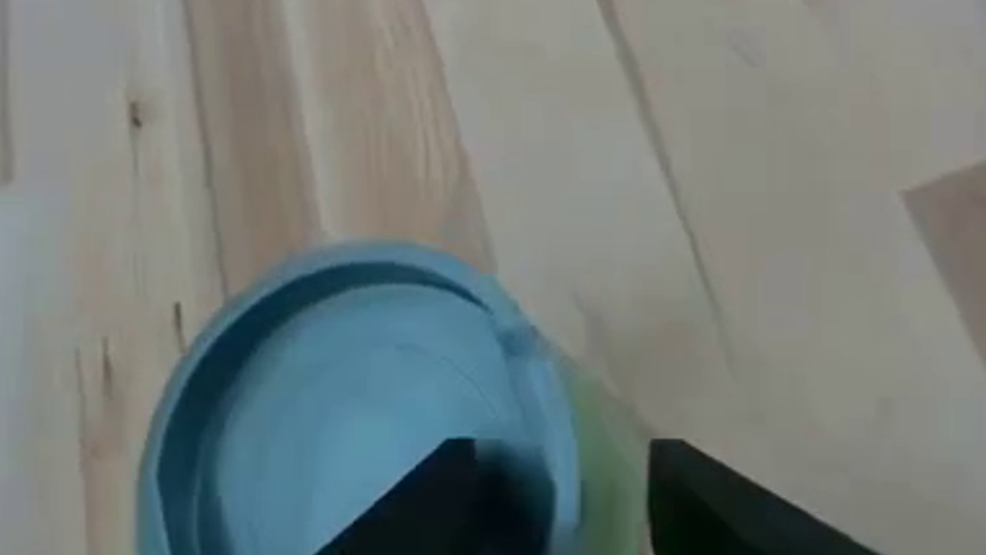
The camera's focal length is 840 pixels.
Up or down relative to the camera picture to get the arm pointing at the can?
up
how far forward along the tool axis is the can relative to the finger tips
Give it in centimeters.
approximately 1.9 cm
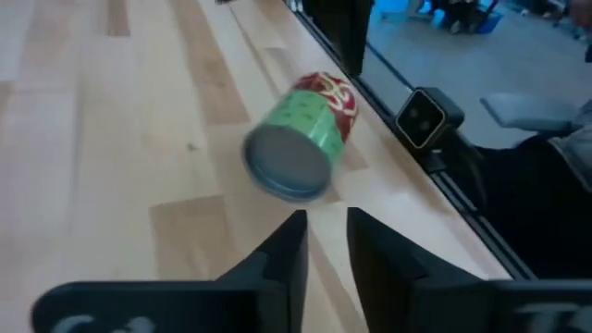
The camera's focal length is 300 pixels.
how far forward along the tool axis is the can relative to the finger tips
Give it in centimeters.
approximately 9.5 cm
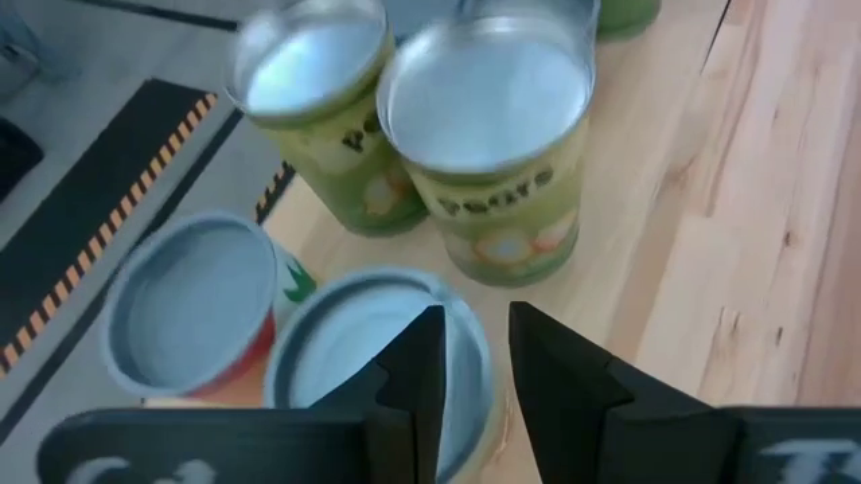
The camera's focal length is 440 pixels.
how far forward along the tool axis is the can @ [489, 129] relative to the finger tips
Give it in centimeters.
approximately 3.1 cm
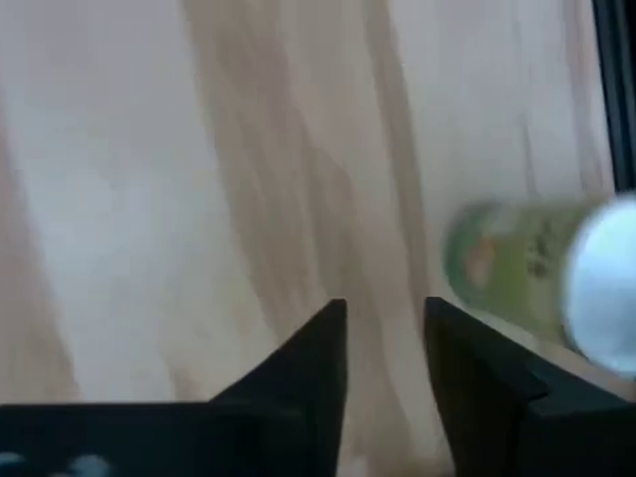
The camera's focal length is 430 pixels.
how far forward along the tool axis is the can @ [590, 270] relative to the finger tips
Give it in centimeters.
approximately 4.6 cm
